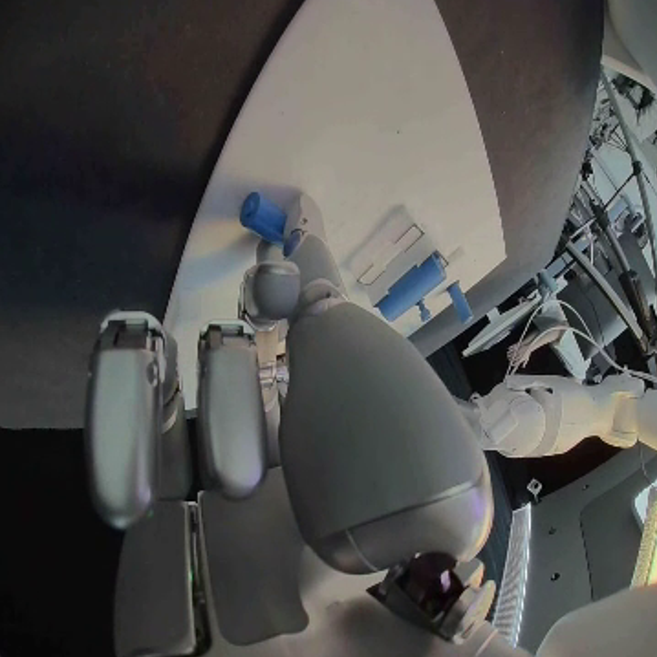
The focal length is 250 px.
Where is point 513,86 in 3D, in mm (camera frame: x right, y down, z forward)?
(118, -120, 99)

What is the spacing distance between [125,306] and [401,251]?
0.632 ft

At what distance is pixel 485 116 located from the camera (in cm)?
11.3

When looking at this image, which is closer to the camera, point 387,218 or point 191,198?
point 191,198

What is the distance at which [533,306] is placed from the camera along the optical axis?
4.328 ft

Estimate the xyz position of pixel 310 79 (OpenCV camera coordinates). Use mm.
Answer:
(-7, -75, 74)

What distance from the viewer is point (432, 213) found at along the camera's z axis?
17.0cm

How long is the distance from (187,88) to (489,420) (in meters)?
0.449

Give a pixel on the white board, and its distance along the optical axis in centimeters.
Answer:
[366,97], 8.7 centimeters

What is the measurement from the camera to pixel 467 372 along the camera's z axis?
2.392 metres

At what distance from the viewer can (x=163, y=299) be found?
135 mm

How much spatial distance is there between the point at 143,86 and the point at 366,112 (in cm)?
9.1

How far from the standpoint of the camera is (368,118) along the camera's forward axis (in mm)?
95

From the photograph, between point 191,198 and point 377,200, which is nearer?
point 191,198

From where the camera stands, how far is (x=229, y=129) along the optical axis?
0.081 m

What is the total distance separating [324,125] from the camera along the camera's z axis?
9.1cm

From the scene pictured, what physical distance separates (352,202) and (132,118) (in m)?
0.113

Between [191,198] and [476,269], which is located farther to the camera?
[476,269]
